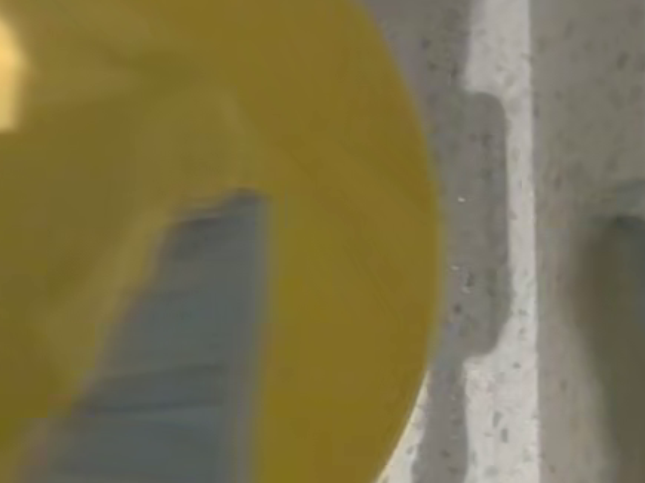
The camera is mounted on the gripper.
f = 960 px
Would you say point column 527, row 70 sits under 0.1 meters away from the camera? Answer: No.
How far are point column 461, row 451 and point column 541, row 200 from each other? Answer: 0.061 meters.
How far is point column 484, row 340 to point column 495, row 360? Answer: 0.006 meters.
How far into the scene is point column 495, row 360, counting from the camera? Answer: 0.222 meters.
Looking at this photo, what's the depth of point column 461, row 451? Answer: 0.221 meters.
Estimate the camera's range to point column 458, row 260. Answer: 0.217 meters.
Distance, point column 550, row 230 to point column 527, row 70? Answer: 0.036 meters.
